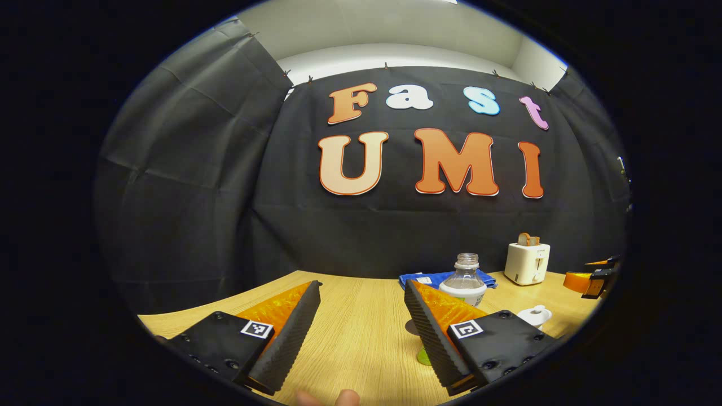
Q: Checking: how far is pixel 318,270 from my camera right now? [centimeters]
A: Roughly 75.6 centimeters.
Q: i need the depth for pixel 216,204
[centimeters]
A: Roughly 59.7 centimeters.
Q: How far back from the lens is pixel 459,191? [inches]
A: Roughly 26.9 inches.
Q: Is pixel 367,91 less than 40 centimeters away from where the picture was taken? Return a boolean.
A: False
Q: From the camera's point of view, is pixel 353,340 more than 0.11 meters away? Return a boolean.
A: True
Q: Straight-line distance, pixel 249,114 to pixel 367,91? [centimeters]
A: Roughly 68.2 centimeters.
